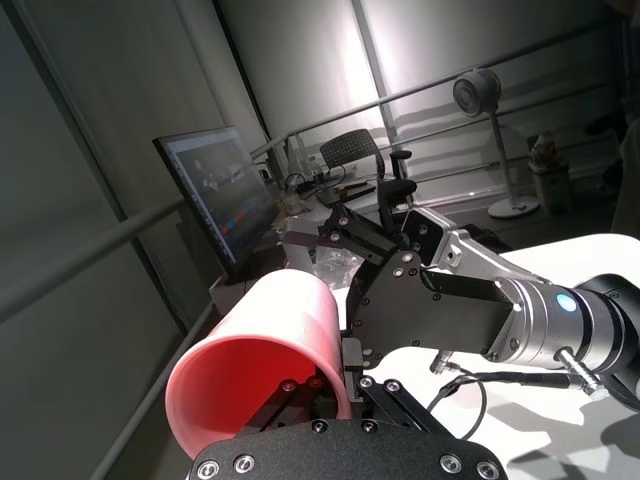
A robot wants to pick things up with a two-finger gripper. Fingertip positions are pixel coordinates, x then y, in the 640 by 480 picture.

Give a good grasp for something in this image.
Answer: [[478, 401], [501, 384]]

